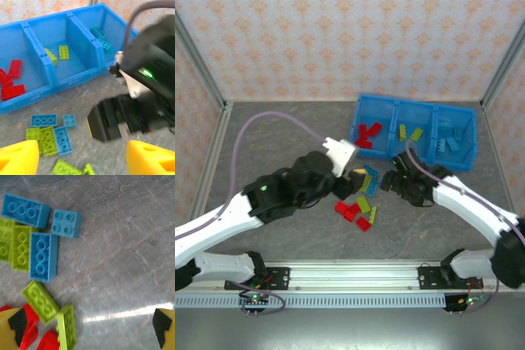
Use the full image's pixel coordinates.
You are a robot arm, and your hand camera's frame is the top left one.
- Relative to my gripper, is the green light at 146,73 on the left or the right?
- Right.
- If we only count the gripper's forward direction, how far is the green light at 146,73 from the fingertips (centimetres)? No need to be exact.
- 8 cm.
